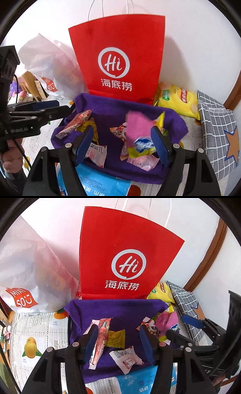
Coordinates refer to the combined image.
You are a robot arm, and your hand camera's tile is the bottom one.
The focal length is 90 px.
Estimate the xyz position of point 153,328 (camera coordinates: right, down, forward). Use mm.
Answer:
(89, 68, 223)

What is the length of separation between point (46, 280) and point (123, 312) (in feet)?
0.786

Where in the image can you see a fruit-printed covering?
(37,333)

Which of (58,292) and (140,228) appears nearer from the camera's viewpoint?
(140,228)

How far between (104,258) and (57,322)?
21.4 centimetres

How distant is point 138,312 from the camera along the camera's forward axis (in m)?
0.318

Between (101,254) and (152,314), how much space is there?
0.267m

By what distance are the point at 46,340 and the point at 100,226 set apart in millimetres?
293

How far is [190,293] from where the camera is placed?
48.7 centimetres

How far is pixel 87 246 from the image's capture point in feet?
0.469

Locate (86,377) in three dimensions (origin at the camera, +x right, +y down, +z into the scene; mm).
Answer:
(-68, 156, 138)

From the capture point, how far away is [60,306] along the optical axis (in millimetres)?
228

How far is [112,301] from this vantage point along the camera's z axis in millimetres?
281

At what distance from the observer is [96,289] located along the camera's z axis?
24.9 cm

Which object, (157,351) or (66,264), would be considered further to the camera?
(66,264)

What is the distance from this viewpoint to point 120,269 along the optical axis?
0.208 m

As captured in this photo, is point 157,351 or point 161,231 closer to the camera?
point 157,351

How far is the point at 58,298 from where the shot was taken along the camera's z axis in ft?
0.667
